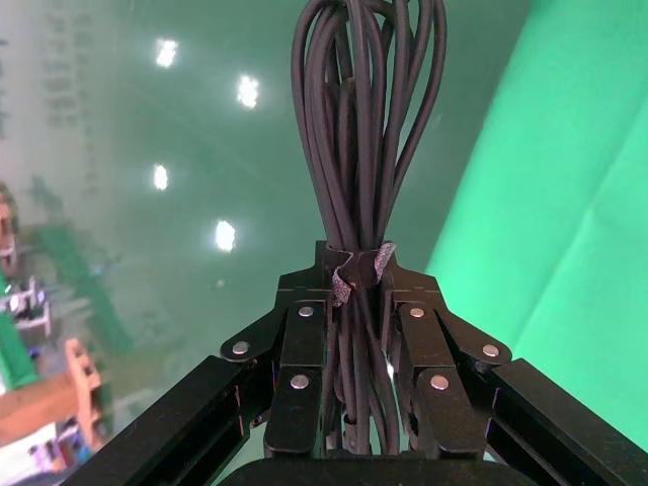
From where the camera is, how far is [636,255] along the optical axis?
34.8 cm

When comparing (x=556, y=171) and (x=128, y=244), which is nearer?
(x=556, y=171)

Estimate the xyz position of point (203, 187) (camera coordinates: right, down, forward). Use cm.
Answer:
(-20.5, -9.4, 75.2)

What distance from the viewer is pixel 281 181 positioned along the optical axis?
61.1 cm

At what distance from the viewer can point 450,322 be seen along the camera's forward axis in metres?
0.120

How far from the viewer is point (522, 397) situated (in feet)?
0.303

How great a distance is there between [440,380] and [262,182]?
1.864 ft

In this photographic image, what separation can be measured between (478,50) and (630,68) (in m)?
0.123

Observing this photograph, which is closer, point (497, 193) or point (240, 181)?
point (497, 193)

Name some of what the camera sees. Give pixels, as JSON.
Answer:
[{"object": "data cable", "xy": [359, 122]}]

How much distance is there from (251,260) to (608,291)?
0.487 meters

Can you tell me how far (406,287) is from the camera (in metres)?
0.140

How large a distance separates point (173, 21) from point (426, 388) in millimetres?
767

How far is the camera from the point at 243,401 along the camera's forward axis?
103 millimetres

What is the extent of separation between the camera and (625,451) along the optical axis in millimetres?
78

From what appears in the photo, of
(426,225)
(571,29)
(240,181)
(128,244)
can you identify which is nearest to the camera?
(571,29)

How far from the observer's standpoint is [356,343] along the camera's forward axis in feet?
0.488

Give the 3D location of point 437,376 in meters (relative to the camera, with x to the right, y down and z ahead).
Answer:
(0.025, 0.029, 0.097)
